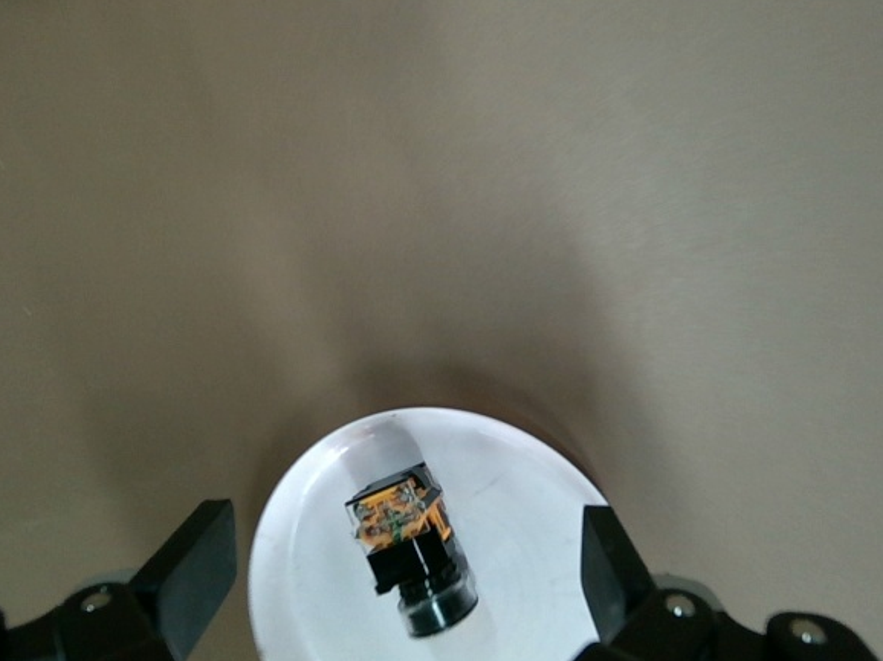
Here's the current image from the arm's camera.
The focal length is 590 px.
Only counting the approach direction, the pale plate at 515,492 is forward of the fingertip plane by 10.3 centimetres.
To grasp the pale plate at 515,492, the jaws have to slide right.
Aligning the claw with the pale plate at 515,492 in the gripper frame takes 4.0 centimetres to the right and 3.9 centimetres down.
